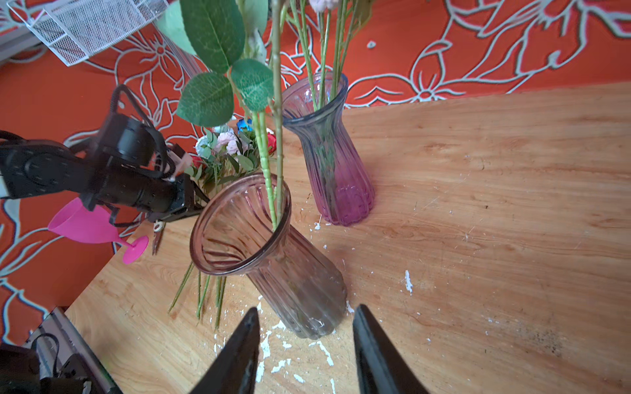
What is the depth value of point 531,146 in centimeters? No need to be exact.
about 37 cm
Let me know the depth of point 227,315. Use centimeters. No need to be exact.
about 38 cm
Which has the lower depth value, point 86,277 or point 222,329?
point 222,329
camera to point 92,216 distance pls
Use centimeters. No need to be exact.
about 48 cm
Which one is farther, camera-wise: point 455,208 or point 96,115?
point 96,115
Please determine how far apart point 222,329 and point 455,208 are. Use centimeters. No need to be exact.
about 42 cm
how far point 531,146 from point 92,216
Use centimeters. No need to be exact.
about 86 cm
